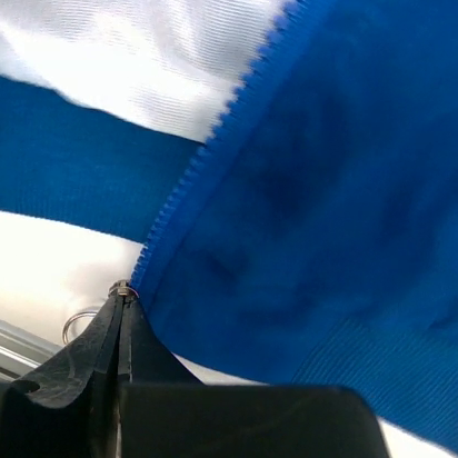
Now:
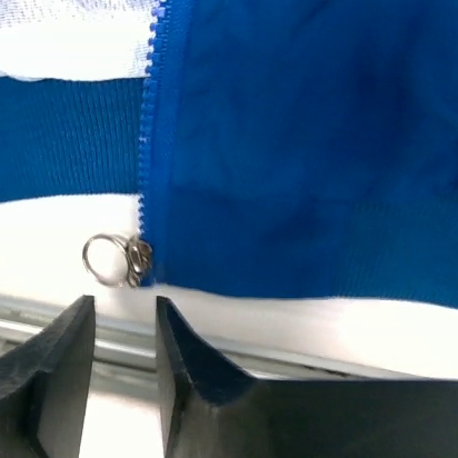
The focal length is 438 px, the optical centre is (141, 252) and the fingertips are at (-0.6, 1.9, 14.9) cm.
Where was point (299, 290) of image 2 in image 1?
[263, 375]
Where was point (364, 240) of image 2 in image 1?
[337, 349]
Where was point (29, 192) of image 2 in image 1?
[30, 210]
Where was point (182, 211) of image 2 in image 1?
[182, 274]
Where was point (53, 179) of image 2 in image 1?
[63, 205]
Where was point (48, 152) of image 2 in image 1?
[67, 177]
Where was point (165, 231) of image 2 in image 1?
[157, 285]
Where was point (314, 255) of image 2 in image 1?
[288, 348]
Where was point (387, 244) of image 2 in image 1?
[355, 357]
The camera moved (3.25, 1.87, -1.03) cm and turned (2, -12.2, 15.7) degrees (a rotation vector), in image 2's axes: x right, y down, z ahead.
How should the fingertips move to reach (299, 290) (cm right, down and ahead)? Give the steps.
Match in image 1: (263, 375)
Lens distortion: small
With the camera's turn undone = (263, 375) rotated by (-2, 12.2, -15.7) degrees = (408, 349)
Parallax in x = 408 - 299 = 109 px
Pixels from centre = 408 - 141 = 267 px
Depth = (focal length × move right - pixels from centre × move ahead) / parallax = (438 × 3.25 - 267 × (-1.03)) / 109 = (1423.5 - (-275.01)) / 109 = 1698.51 / 109 = 15.6 cm
Right of the camera = (x - centre x) × depth / focal length = (299 - 141) × 15.6 / 438 = 5.6 cm
Down from the camera = (y - centre y) × depth / focal length = (290 - 252) × 15.6 / 438 = 1.4 cm
Offset = (right, down, depth) - fingertips = (5.6, 1.4, 15.6) - (-0.6, 1.9, 14.9) = (6.2, -0.5, 0.7) cm
Between the fingers? no
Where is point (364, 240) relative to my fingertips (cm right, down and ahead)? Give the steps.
Match in image 1: (337, 349)
Lens distortion: small
With the camera's turn undone = (337, 349) rotated by (-2, 12.2, -15.7) degrees = (489, 301)
Parallax in x = 489 - 364 = 125 px
Pixels from centre = 489 - 141 = 348 px
Depth = (focal length × move right - pixels from centre × move ahead) / parallax = (438 × 3.25 - 348 × (-1.03)) / 125 = (1423.5 - (-358.44)) / 125 = 1781.94 / 125 = 14.3 cm
Right of the camera = (x - centre x) × depth / focal length = (364 - 141) × 14.3 / 438 = 7.3 cm
Down from the camera = (y - centre y) × depth / focal length = (240 - 252) × 14.3 / 438 = -0.4 cm
Offset = (right, down, depth) - fingertips = (7.3, -0.4, 14.3) - (-0.6, 1.9, 14.9) = (7.9, -2.3, -0.6) cm
Between the fingers? no
